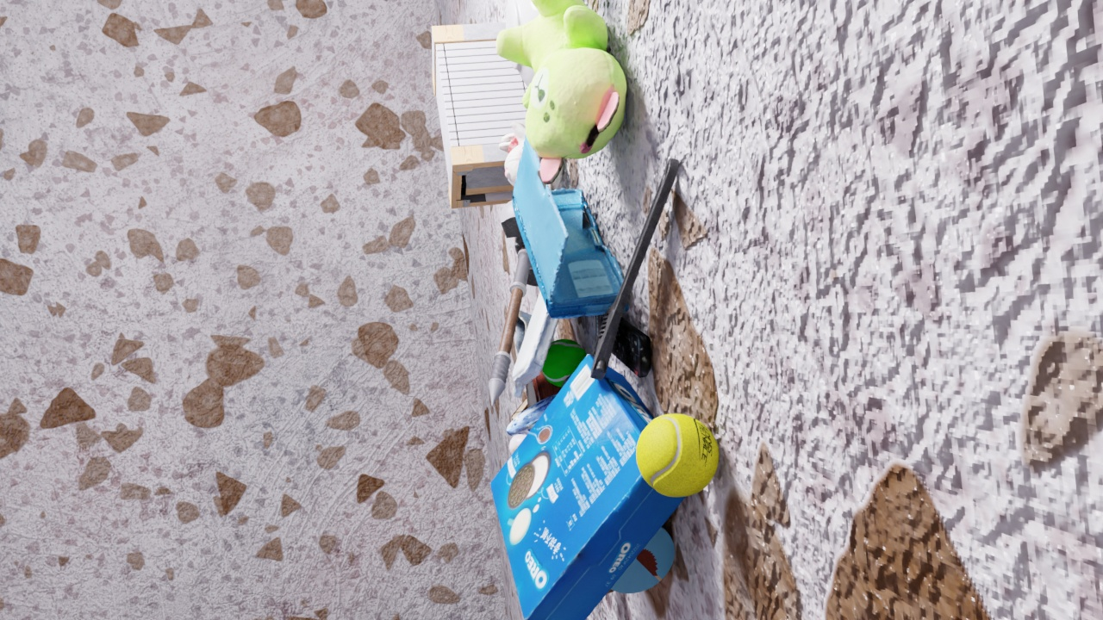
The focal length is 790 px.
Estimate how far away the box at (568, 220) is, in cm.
88.3
